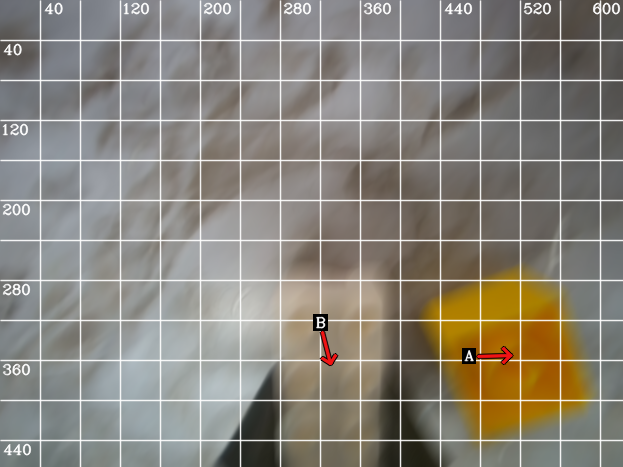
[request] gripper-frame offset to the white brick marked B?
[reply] 1 mm left; 23 mm up; 11 mm back
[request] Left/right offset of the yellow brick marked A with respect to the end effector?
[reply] 50 mm right
